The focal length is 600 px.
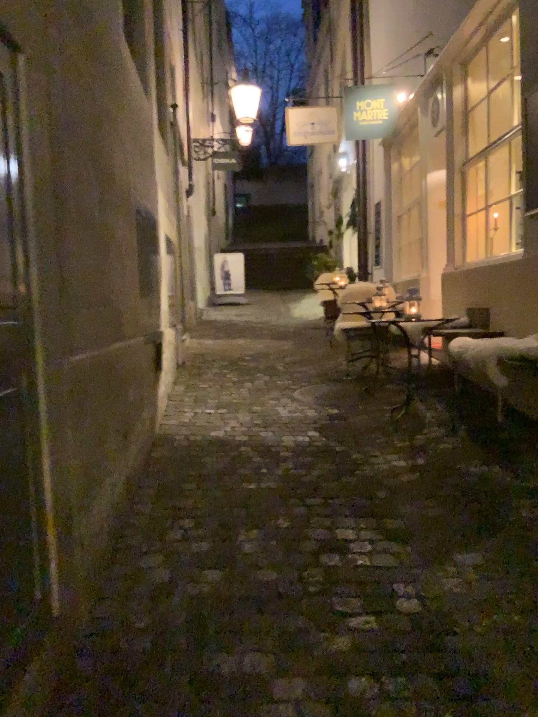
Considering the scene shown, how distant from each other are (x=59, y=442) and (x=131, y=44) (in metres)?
2.73

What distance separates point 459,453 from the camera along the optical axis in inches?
138

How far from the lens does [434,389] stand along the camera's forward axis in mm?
4816

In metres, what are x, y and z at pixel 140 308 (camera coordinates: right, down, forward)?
(-0.73, -0.24, 3.45)

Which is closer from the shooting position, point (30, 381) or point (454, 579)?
point (30, 381)

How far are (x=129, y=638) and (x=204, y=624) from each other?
24cm

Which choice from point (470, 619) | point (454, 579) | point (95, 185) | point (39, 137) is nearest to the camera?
point (39, 137)

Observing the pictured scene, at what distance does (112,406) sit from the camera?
8.16 feet

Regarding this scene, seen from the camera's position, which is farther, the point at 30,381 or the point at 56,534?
the point at 56,534

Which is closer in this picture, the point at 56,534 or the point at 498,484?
the point at 56,534

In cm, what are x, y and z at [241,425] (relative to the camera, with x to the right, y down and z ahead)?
(-19, 52, 419)

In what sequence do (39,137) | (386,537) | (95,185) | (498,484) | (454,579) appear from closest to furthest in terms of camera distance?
(39,137) → (454,579) → (95,185) → (386,537) → (498,484)

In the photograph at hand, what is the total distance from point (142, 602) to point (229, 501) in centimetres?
90

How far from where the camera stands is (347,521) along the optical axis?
273 centimetres

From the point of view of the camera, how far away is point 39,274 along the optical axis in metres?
1.61

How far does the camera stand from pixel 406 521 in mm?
2736

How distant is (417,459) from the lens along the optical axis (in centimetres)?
348

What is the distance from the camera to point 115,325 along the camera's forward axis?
2.69 meters

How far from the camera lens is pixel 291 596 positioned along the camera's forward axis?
2129 mm

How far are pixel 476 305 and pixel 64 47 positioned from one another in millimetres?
3883

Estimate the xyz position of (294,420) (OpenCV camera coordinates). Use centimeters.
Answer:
(19, 50, 434)

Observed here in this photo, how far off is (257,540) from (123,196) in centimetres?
179

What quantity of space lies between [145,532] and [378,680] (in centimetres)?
121
